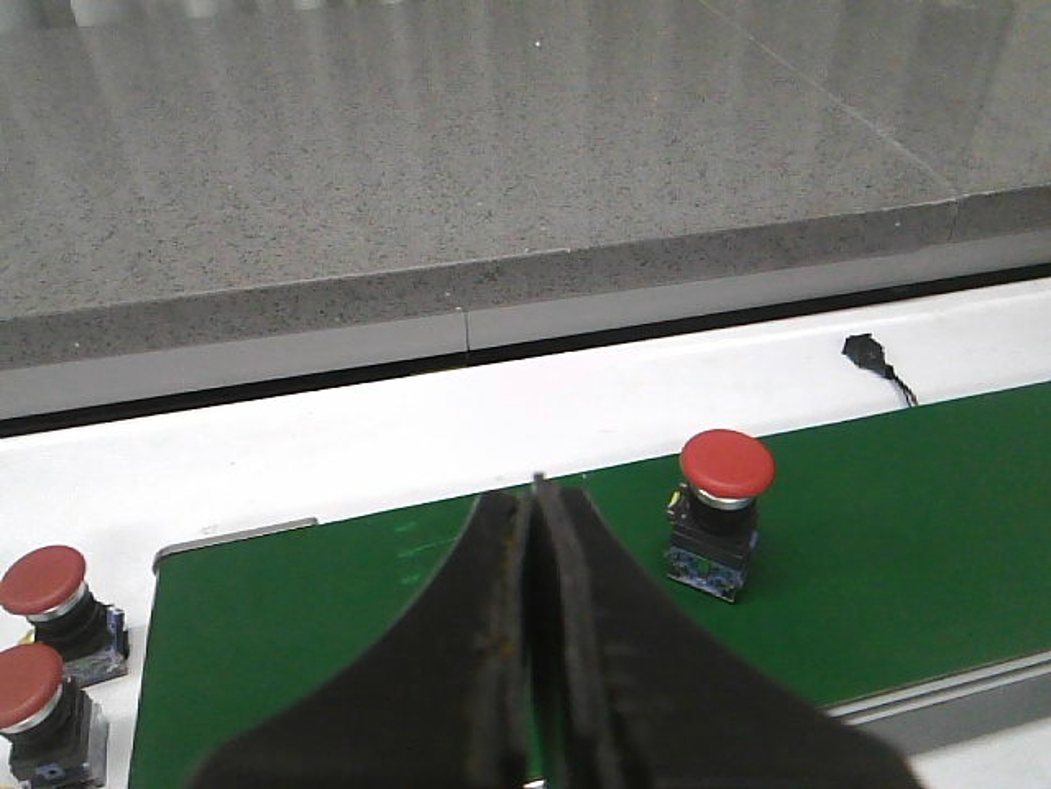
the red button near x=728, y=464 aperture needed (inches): 1.6
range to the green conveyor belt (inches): 15.0
